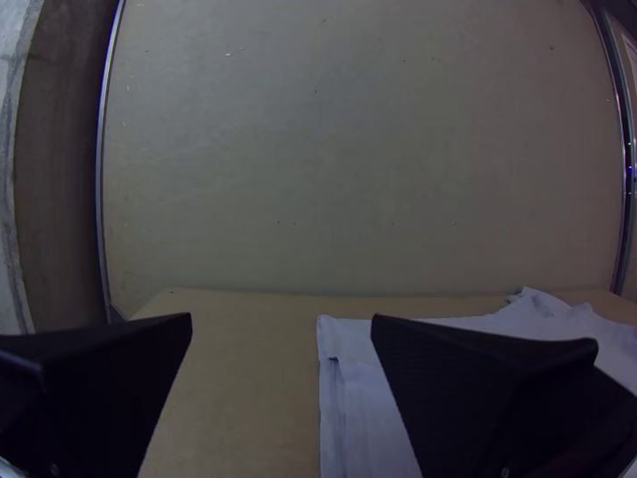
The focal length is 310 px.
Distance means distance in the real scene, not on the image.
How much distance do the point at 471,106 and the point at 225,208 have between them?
21.90 inches

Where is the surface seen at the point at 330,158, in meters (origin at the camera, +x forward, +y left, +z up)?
(0.553, -0.024, 0.149)

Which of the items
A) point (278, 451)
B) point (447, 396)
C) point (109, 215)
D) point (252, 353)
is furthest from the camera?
point (109, 215)

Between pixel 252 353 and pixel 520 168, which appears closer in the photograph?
pixel 252 353

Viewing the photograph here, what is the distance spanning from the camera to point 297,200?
562mm

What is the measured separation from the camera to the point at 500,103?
55.5 centimetres

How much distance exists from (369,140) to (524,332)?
1.458ft

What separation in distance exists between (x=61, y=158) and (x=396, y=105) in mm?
663

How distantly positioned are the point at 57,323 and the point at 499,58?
1.132 metres

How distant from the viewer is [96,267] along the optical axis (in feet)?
1.793

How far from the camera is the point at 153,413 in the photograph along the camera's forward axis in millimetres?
67

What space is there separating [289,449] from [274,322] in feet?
0.799

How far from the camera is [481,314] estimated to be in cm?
49.3

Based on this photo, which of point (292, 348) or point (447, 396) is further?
point (292, 348)

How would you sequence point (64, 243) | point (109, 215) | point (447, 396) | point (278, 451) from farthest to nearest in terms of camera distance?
point (109, 215) → point (64, 243) → point (278, 451) → point (447, 396)

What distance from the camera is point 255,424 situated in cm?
23.5

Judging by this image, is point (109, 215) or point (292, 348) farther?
point (109, 215)

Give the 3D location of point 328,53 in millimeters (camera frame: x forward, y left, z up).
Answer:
(518, -30, 360)

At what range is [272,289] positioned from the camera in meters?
0.585

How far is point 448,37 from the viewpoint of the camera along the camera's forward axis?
0.525 metres

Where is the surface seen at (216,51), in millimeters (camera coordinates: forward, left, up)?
(495, 189, 372)

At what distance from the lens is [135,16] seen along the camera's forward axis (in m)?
0.450

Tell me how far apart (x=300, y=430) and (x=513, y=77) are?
2.634 feet
